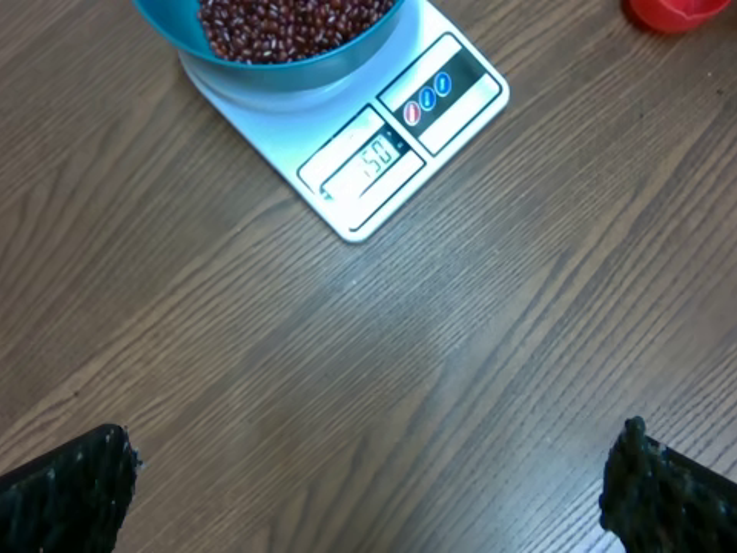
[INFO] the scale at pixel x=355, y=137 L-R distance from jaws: left 1.4 cm
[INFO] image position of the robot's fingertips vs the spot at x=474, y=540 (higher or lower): higher
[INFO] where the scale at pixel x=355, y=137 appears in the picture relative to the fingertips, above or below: above
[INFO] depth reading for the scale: 32.7 cm
